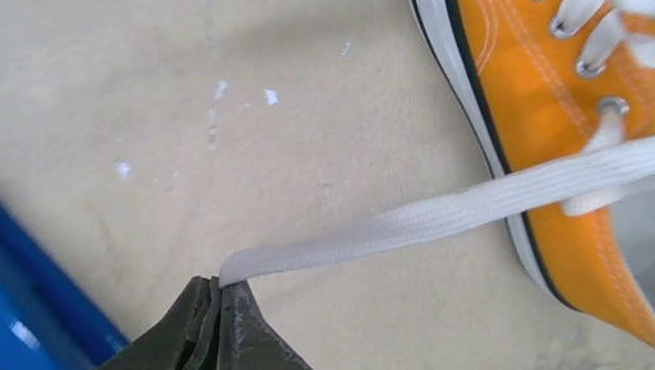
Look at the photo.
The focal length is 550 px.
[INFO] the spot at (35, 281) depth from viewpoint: 22.0 centimetres
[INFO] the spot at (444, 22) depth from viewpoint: 21.5 centimetres
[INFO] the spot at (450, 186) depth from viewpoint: 26.5 centimetres
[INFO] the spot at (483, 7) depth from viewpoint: 20.6 centimetres
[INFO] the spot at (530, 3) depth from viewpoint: 20.1 centimetres
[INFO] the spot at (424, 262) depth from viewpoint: 27.5 centimetres
